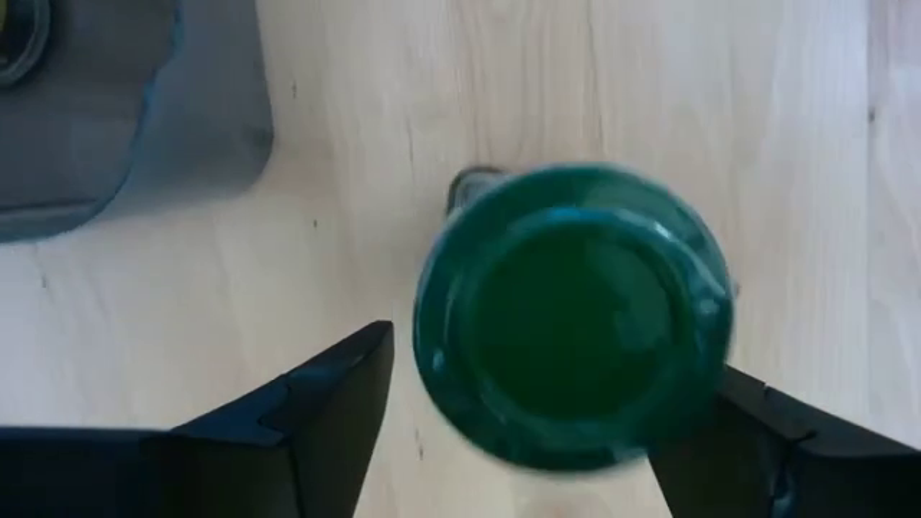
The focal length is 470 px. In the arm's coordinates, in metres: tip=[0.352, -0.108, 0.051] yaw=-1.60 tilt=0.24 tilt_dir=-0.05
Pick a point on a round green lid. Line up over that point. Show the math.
Round green lid: at (572, 317)
Where the gripper would land: (507, 346)
Error right in the image ≈ 0.006 m
Error up in the image ≈ 0.016 m
Image right, in the arm's axes = (cos(yaw), sin(yaw)) = (cos(-1.60), sin(-1.60)) = (-0.029, -1.000)
Image up, in the arm's axes = (-sin(yaw), cos(yaw)) = (1.000, -0.029)
Move = error right * image right + error up * image up = 0.006 * (-0.029, -1.000) + 0.016 * (1.000, -0.029) = (0.016, -0.006) m
New position = tip + move = (0.352, -0.108) + (0.016, -0.006) = (0.368, -0.114) m
Distance to move = sqrt(0.016^2 + (-0.006)^2) = 0.017 m
Lined up before moving (within 0.02 m)? 0.017 < 0.02, so yes
